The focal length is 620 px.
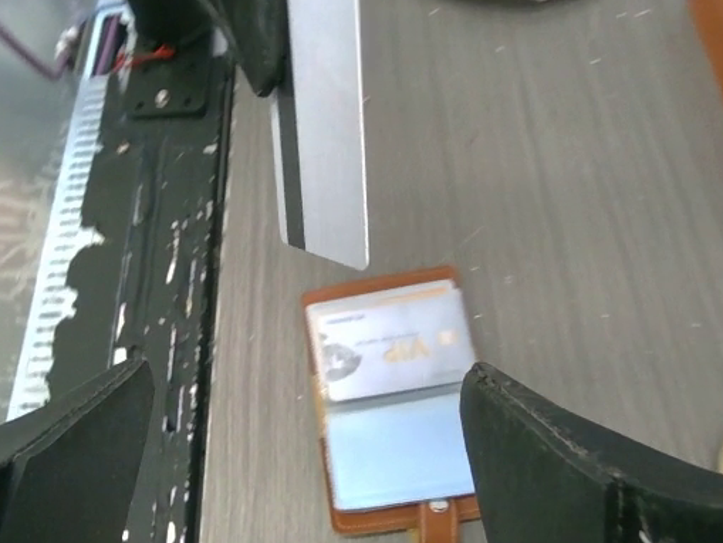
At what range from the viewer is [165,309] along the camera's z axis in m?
0.413

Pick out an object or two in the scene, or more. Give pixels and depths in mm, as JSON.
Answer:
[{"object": "light blue card", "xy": [394, 451], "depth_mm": 344}, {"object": "white-grey card", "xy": [387, 348], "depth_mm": 372}]

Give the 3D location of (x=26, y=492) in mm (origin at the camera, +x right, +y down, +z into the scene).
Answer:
(-47, 31, 81)

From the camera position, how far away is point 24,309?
41.5cm

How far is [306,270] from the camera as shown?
423 mm

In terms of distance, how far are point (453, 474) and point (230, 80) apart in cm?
36.3

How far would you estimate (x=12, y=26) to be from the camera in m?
0.561

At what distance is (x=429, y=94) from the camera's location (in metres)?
0.492

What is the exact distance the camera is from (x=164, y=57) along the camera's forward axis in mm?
519

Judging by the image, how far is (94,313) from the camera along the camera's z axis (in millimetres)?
411

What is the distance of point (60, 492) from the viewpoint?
93mm

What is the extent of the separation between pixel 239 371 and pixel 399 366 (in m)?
0.104

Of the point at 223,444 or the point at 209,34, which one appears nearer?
the point at 223,444

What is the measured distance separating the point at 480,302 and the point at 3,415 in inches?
12.57

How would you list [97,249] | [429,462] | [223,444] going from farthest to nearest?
[97,249] → [223,444] → [429,462]

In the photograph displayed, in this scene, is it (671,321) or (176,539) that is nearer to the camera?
(176,539)

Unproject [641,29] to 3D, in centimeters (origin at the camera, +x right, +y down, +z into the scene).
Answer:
(22.0, -19.1, 51.1)

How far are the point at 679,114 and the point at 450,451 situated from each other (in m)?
0.306
